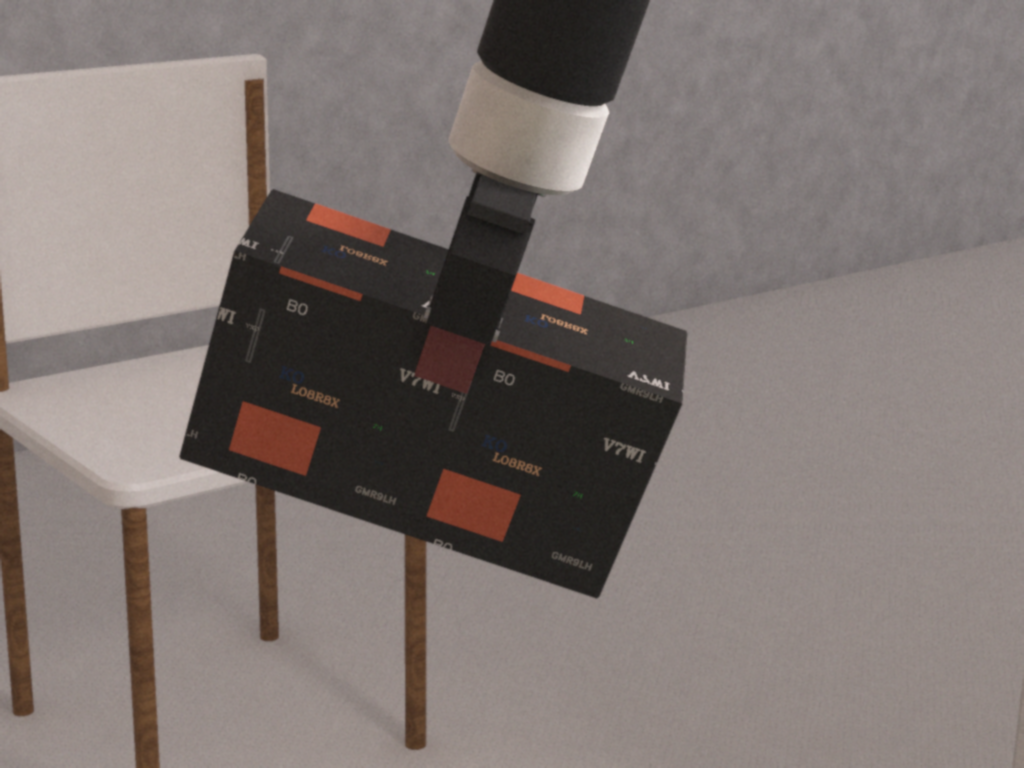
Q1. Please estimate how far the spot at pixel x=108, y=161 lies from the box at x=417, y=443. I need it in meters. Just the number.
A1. 1.66

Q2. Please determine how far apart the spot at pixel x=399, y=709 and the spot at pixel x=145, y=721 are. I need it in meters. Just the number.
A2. 0.46

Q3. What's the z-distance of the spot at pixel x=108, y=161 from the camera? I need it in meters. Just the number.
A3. 2.29

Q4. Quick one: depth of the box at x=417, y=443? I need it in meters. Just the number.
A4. 0.73

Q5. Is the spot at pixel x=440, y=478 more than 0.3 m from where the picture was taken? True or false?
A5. True.

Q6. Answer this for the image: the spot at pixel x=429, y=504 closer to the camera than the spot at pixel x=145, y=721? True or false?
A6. True.

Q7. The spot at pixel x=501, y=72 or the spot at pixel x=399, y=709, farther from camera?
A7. spot at pixel x=399, y=709

